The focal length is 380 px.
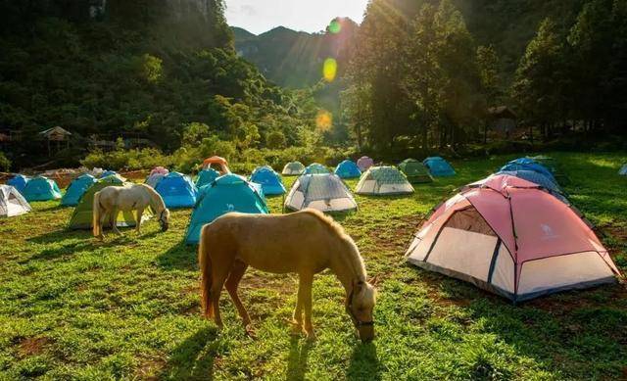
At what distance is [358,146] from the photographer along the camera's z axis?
48.6 m

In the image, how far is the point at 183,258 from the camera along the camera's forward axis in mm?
10086

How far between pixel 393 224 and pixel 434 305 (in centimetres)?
651

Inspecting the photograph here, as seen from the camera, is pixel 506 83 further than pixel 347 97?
Yes

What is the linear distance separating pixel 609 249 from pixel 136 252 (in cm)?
1243

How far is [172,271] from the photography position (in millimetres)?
8984

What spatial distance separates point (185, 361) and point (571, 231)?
7174 mm

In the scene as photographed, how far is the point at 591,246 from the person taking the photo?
7.19 metres

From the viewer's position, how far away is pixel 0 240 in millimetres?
12703

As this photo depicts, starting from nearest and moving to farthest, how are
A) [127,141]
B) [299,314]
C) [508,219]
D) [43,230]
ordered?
1. [299,314]
2. [508,219]
3. [43,230]
4. [127,141]

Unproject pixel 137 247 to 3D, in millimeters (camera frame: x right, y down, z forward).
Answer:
(-5260, 1700, 11320)

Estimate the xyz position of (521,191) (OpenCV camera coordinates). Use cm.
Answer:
(418, 2, 760)

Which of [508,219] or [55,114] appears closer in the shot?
[508,219]

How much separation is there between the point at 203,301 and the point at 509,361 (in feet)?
14.8

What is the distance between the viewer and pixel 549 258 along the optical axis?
23.3ft

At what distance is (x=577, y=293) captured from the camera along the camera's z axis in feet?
23.0

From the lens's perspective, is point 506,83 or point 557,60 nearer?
point 557,60

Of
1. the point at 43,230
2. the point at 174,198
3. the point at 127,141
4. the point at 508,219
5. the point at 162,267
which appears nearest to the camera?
the point at 508,219

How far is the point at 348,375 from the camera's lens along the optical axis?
4.80 metres

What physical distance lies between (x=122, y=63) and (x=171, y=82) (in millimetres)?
9374

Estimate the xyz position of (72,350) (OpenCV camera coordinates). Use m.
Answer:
(-3.57, 2.36, 5.60)

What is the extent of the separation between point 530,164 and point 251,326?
16.6m

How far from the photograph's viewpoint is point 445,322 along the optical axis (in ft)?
19.9
